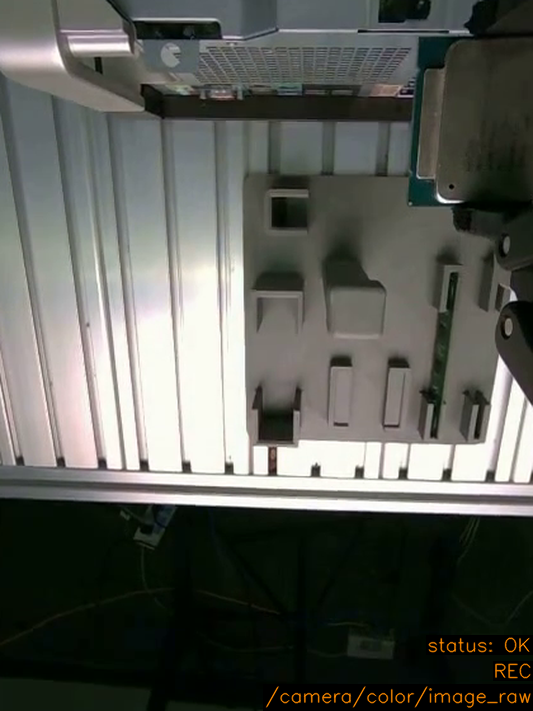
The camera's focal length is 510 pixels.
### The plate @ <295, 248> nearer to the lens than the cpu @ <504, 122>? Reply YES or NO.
NO.

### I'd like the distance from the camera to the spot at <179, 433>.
0.411 metres.

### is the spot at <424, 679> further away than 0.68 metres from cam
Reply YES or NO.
YES.

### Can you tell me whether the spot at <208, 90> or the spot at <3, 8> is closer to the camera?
The spot at <3, 8>.

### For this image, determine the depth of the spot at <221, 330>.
0.380 metres.

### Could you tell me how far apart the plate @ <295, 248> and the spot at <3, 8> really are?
0.205 metres.

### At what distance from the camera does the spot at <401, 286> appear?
0.353 metres.

